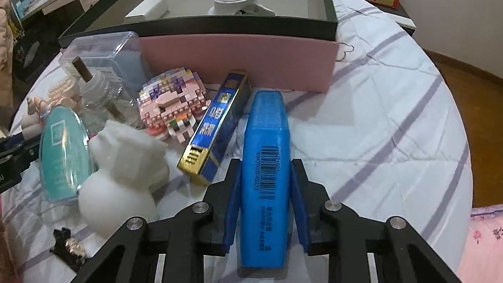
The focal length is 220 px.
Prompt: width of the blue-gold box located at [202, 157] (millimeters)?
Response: Something like 21 mm.

